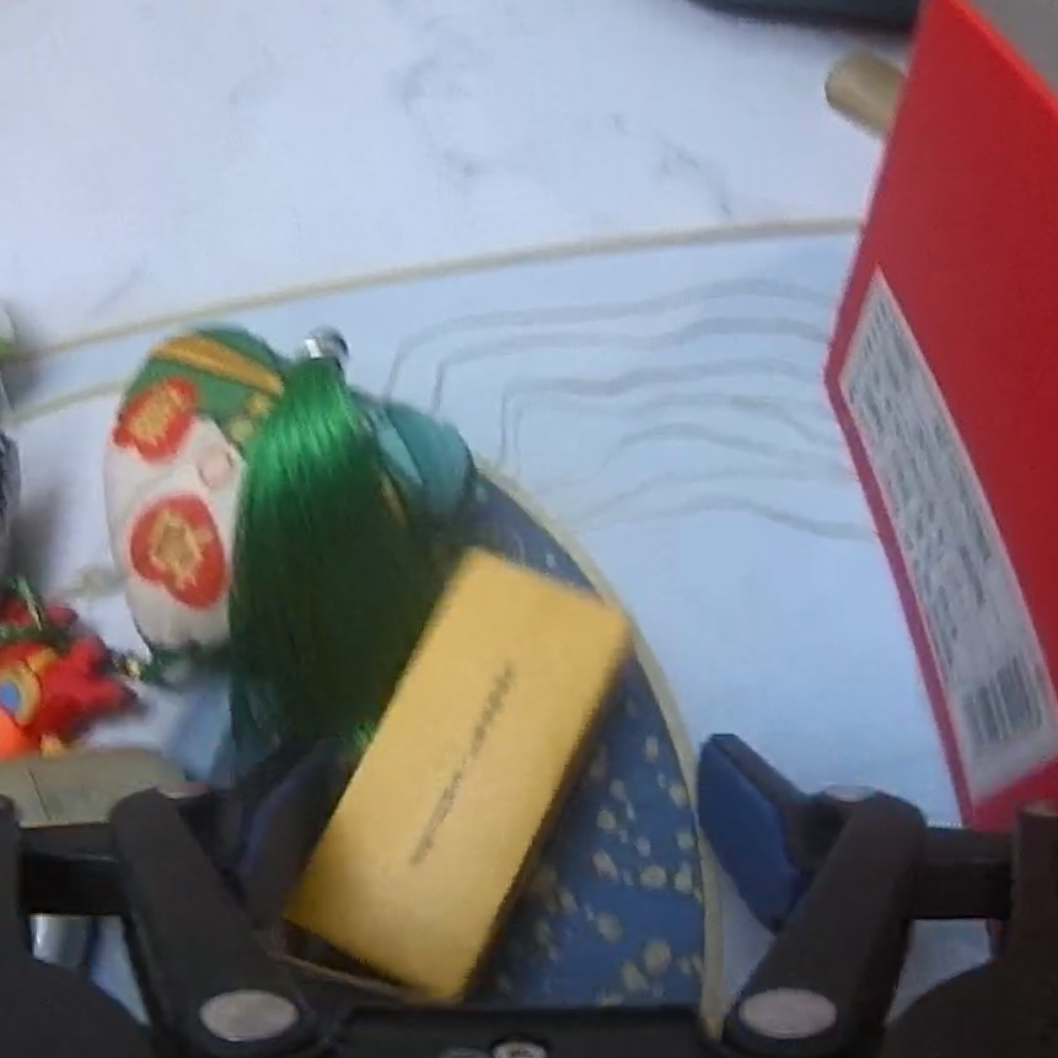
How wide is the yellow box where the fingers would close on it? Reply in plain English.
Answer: My estimate is 2.8 cm.
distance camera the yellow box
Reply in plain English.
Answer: Somewhere near 12.2 cm.
